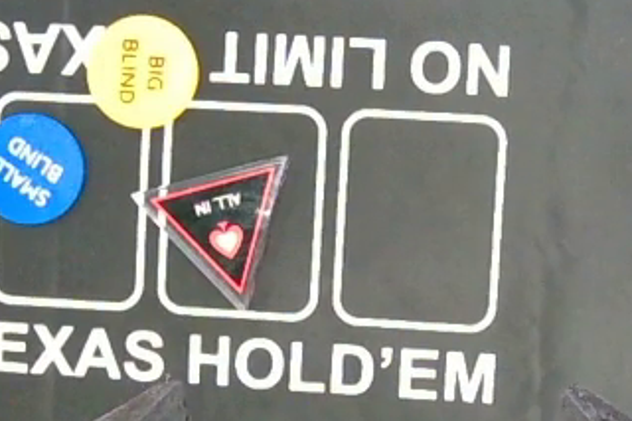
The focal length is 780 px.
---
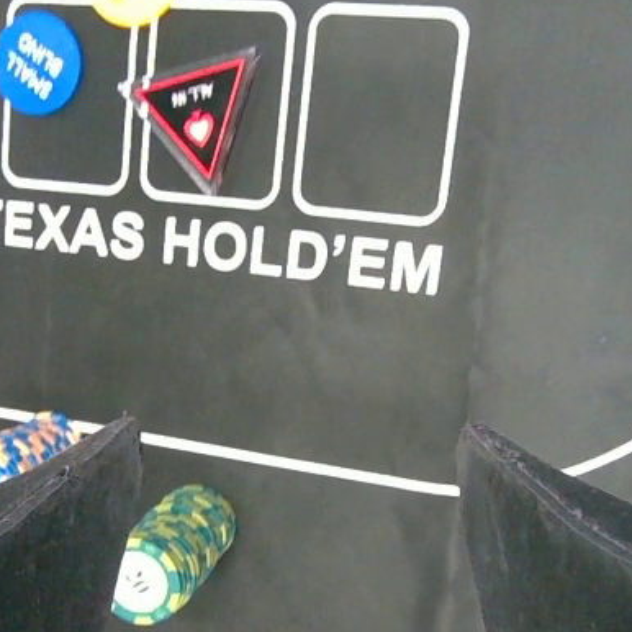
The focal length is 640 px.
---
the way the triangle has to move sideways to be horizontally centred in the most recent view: right.
